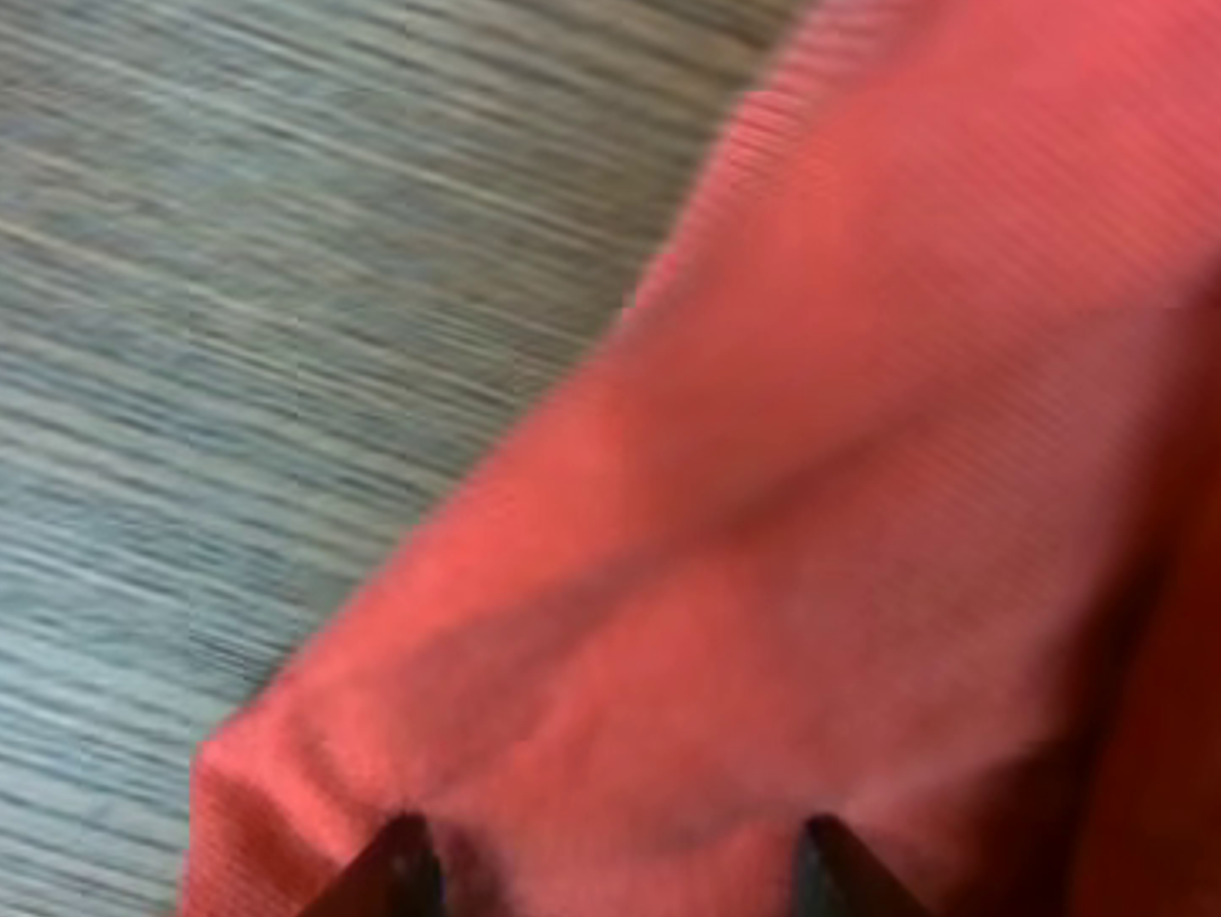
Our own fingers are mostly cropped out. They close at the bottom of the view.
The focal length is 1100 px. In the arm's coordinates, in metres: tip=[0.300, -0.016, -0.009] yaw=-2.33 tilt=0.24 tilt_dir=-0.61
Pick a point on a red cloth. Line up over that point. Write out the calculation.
Red cloth: pixel (1084, 522)
Spot straight below the gripper: (613, 867)
Error right in the image ≈ 0.038 m
Error up in the image ≈ 0.032 m
Image right, in the arm's axes = (cos(yaw), sin(yaw)) = (cos(-2.33), sin(-2.33)) = (-0.688, -0.725)
Image up, in the arm's axes = (-sin(yaw), cos(yaw)) = (0.725, -0.688)
Move = error right * image right + error up * image up = 0.038 * (-0.688, -0.725) + 0.032 * (0.725, -0.688) = (-0.003, -0.050) m
New position = tip + move = (0.300, -0.016) + (-0.003, -0.050) = (0.297, -0.066) m
Distance to move = sqrt((-0.003)^2 + (-0.050)^2) = 0.050 m
Lined up already (within 0.02 m)? 0.050 >= 0.02, so no
